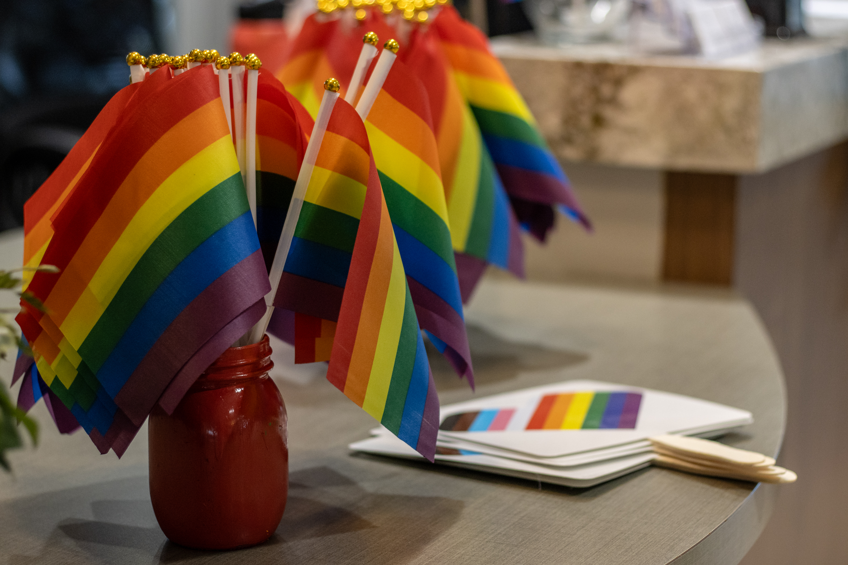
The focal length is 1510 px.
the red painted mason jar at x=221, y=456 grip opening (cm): 8
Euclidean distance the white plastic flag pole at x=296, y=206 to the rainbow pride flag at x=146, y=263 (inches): 4
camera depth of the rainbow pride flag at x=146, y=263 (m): 0.87
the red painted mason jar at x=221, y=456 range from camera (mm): 887
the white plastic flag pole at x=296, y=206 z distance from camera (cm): 91
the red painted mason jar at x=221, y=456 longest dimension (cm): 12
